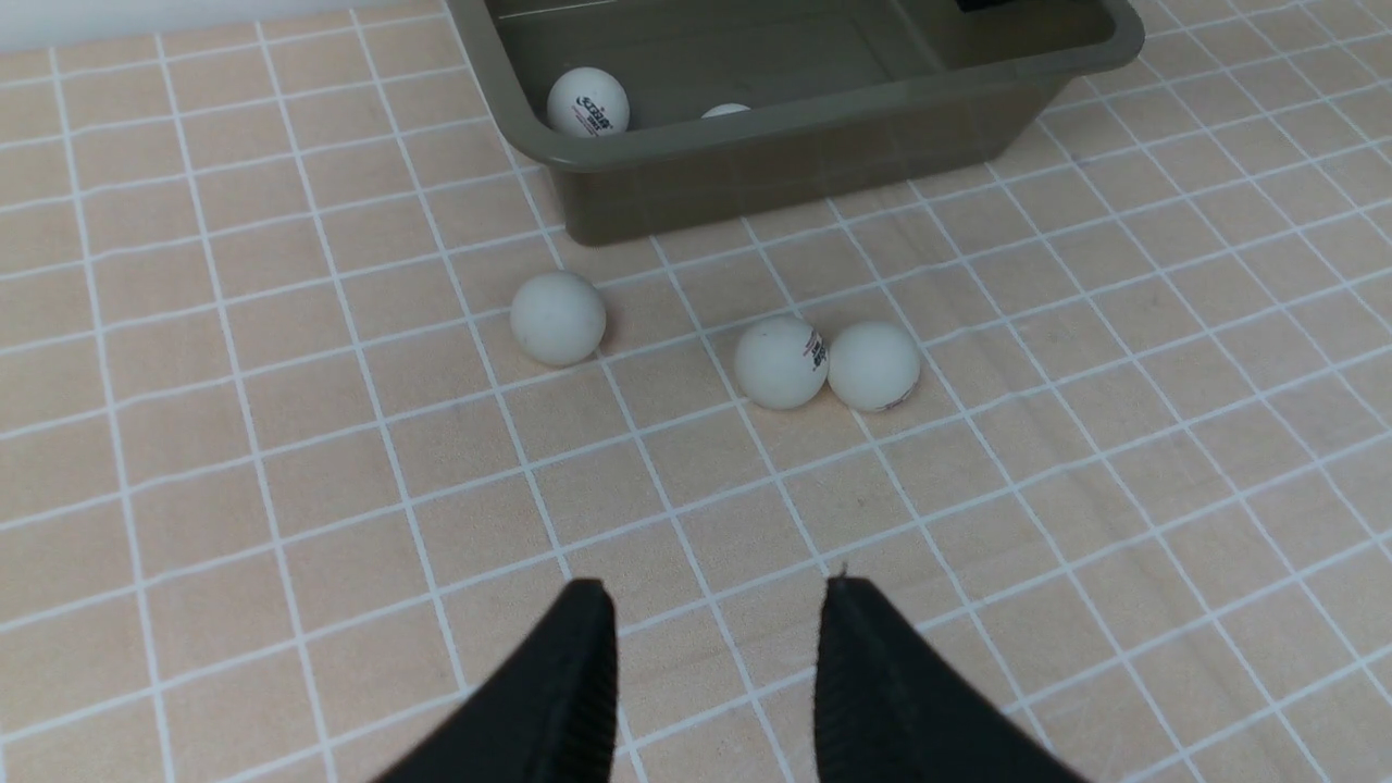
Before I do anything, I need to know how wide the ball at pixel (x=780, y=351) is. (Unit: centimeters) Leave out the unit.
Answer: 3.8
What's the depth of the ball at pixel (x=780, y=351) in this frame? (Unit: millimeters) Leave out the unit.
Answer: 401
